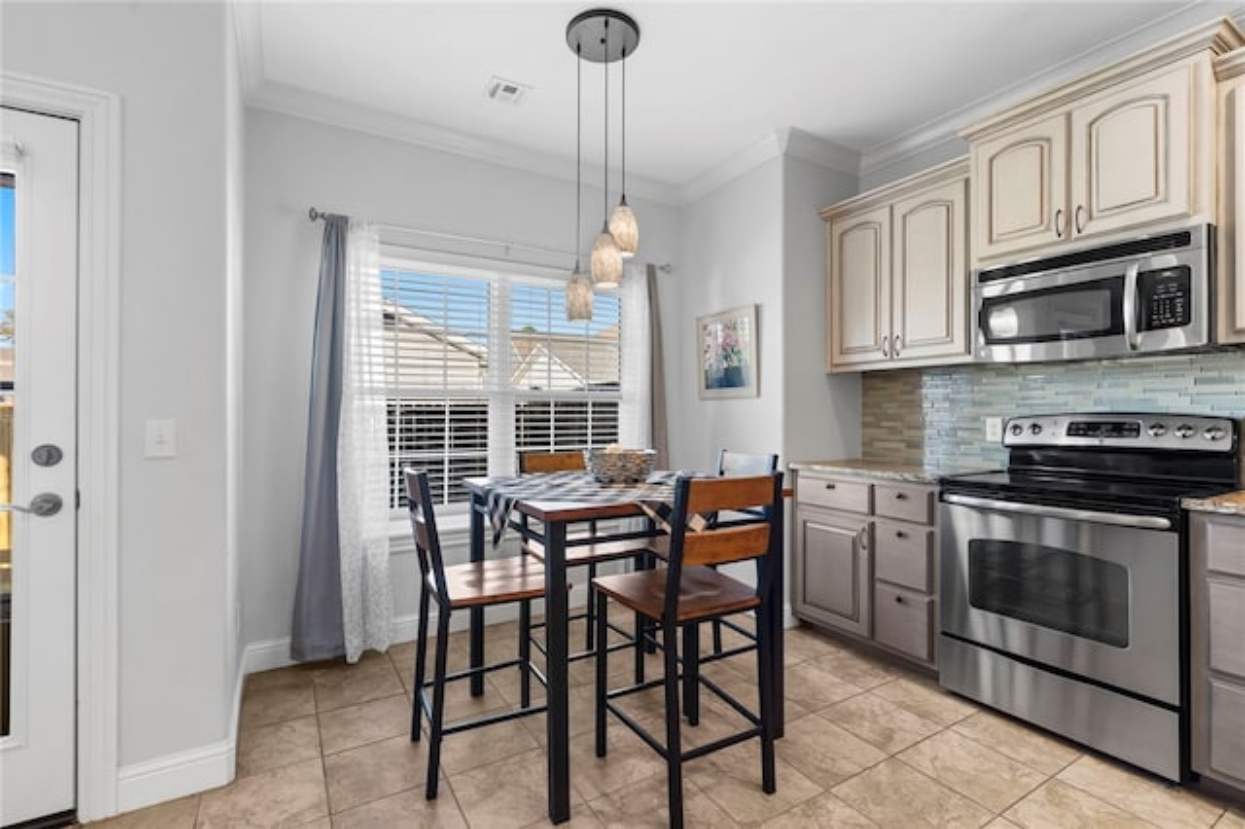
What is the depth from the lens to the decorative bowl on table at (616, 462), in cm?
237.7
